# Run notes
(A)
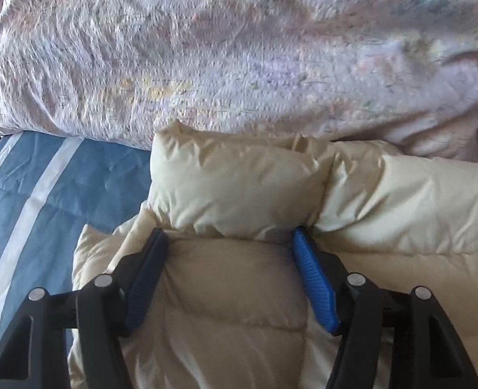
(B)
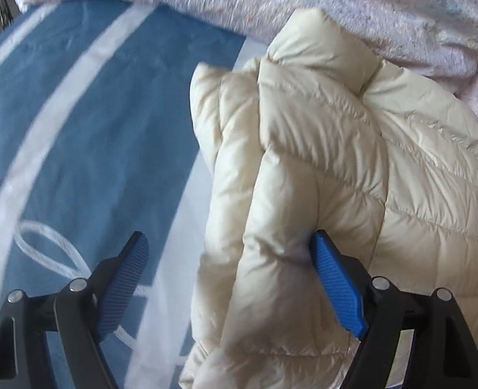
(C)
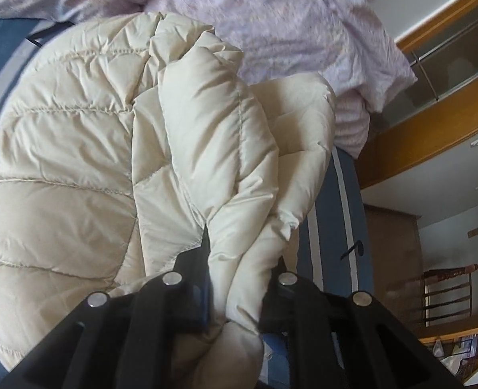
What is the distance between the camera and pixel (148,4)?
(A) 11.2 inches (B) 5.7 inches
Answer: (A) 11.2 inches
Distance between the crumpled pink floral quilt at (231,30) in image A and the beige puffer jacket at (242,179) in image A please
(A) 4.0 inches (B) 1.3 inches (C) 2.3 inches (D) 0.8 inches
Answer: (A) 4.0 inches
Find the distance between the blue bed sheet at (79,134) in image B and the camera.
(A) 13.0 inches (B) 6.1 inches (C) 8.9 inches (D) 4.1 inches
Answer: (B) 6.1 inches
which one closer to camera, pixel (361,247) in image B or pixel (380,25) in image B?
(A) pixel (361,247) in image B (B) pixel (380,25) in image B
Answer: (A) pixel (361,247) in image B
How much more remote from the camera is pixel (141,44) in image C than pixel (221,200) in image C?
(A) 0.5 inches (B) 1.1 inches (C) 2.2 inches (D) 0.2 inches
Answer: (B) 1.1 inches
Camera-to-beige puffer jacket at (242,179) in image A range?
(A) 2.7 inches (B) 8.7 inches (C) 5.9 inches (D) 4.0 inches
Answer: (D) 4.0 inches
